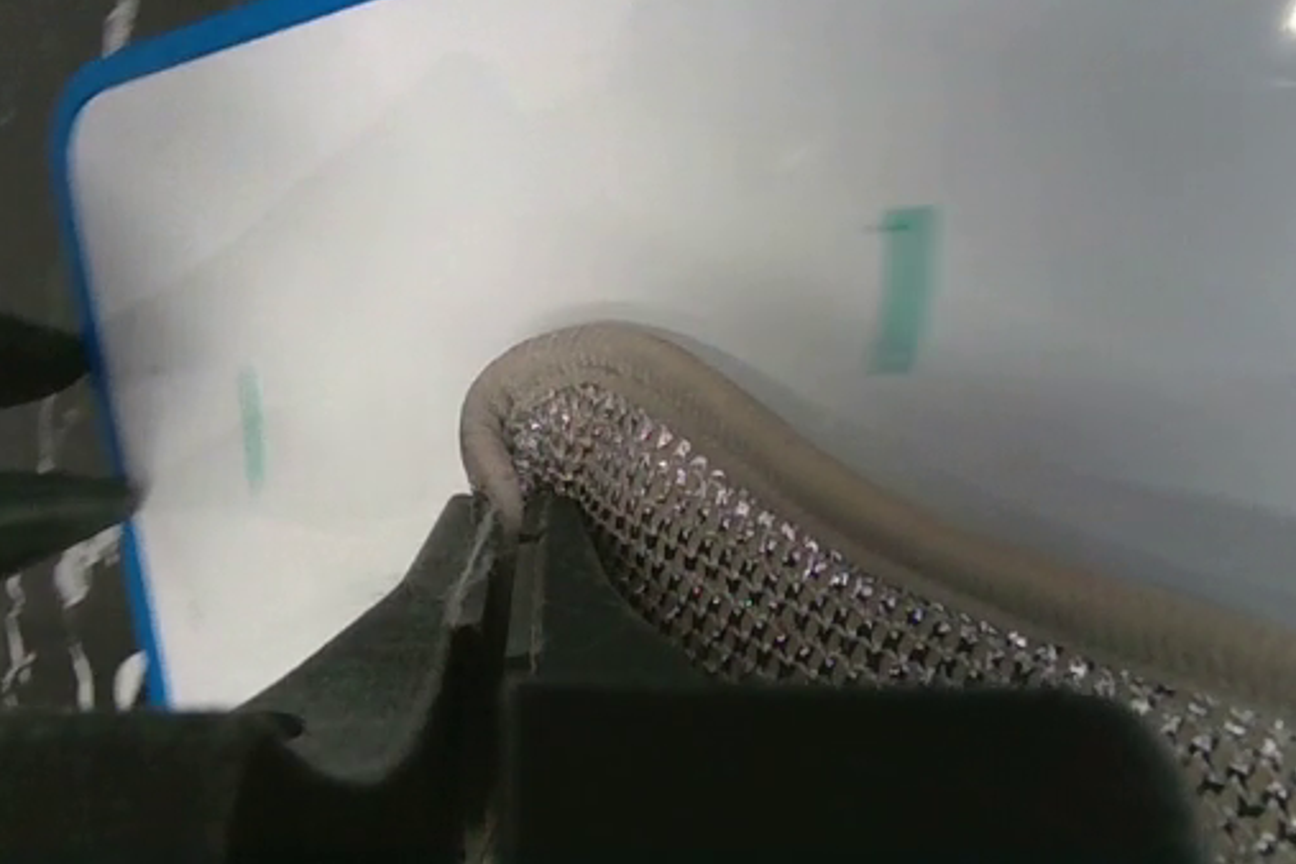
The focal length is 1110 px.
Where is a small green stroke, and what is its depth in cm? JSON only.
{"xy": [911, 223], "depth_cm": 12.5}
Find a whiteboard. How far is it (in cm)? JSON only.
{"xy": [1169, 34], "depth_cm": 10.6}
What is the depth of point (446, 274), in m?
0.17
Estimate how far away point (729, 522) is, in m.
0.13
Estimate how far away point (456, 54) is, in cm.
15.9
